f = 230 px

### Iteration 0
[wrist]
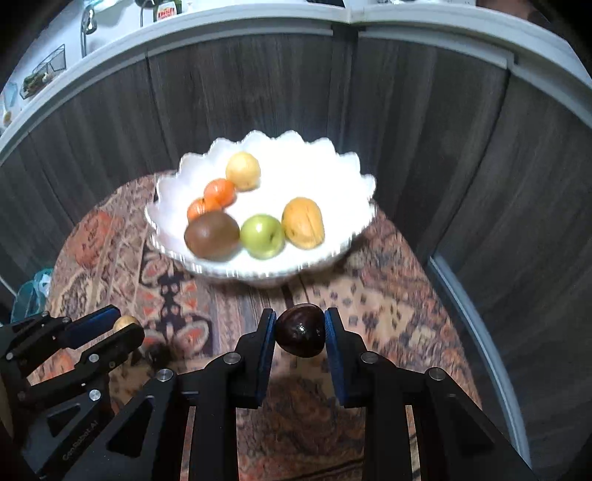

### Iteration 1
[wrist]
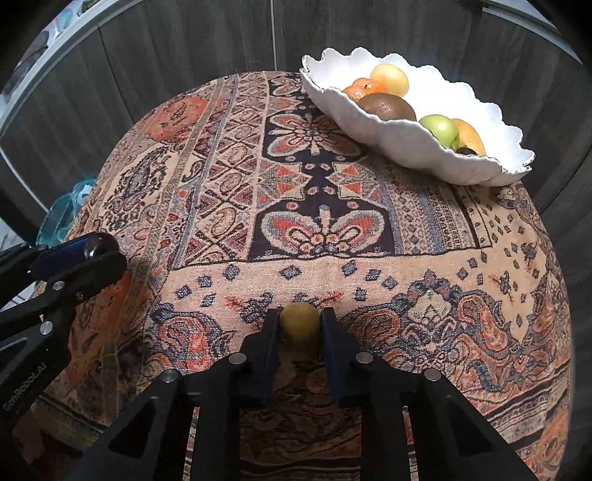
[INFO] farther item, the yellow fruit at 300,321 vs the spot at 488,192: the spot at 488,192
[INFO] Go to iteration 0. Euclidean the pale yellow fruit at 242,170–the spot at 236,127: 23.6 centimeters
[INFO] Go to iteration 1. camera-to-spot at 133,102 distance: 36.7 centimeters
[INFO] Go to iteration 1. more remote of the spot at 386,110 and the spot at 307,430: the spot at 386,110
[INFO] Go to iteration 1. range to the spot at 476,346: 11.4 centimeters
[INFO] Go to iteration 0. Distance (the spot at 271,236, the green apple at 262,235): 0.9 centimeters
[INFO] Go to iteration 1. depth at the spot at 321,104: 18.0 centimeters
